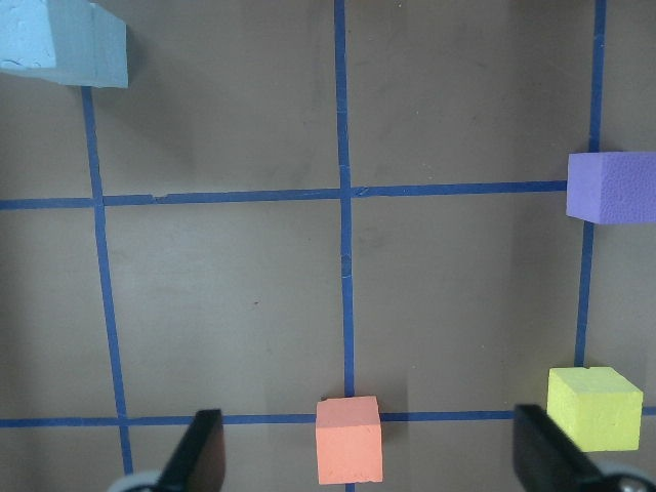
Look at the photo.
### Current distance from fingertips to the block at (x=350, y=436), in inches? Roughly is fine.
Approx. 12 in

